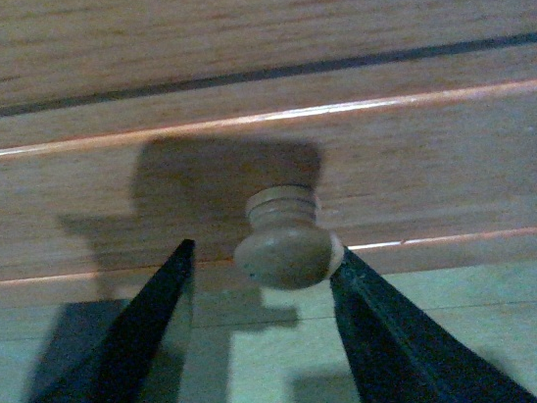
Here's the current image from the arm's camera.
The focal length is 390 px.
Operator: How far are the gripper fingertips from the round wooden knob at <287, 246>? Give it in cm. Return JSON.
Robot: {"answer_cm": 2.4}
